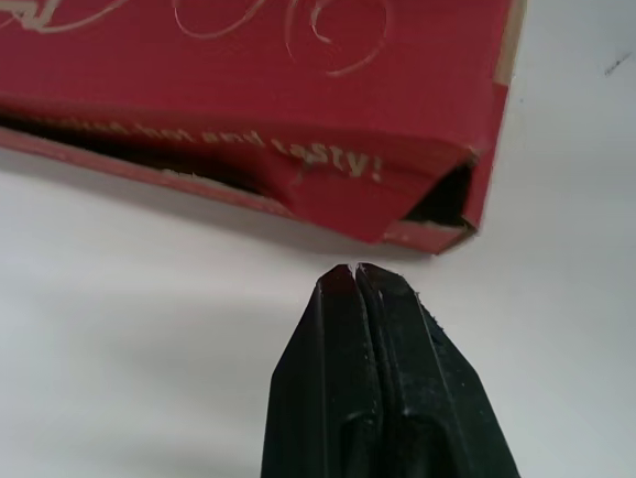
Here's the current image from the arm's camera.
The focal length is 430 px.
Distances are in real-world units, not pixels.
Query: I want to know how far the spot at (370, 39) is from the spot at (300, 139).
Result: about 1.2in
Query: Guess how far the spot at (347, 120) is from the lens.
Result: about 4.0in
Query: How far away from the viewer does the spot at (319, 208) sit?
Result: about 5.3in
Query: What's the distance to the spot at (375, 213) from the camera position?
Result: about 5.1in
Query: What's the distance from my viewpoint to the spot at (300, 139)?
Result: about 4.3in
